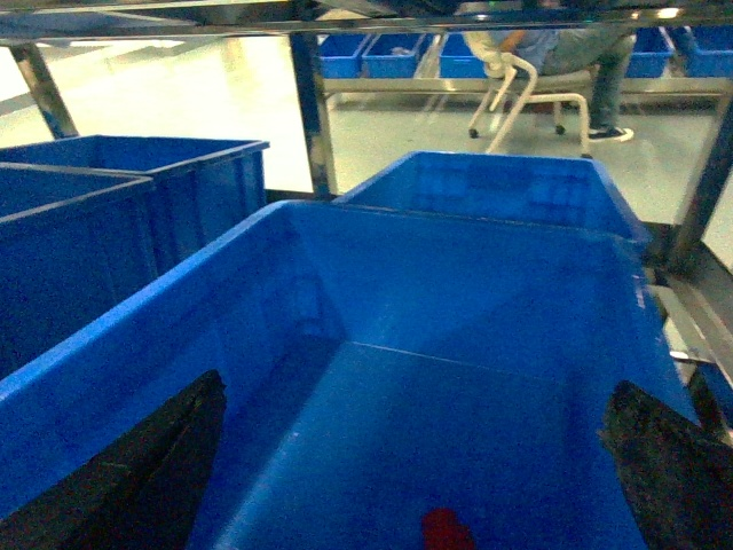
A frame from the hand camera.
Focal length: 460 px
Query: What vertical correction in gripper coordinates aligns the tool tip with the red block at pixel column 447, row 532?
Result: The up/down move of the end effector in its own frame that lines it up with the red block at pixel column 447, row 532 is 9.4 inches down.
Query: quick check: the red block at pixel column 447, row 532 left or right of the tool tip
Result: I'm going with right.
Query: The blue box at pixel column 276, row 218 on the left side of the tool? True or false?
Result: True
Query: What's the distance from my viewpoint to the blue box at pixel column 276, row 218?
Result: The camera is 17.5 inches from the blue box at pixel column 276, row 218.
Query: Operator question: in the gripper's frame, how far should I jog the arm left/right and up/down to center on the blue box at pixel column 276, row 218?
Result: To center the blue box at pixel column 276, row 218 on the tool axis, the gripper moves 4.2 inches left and 3.8 inches down.
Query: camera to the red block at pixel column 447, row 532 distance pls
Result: Maybe 12.6 inches.
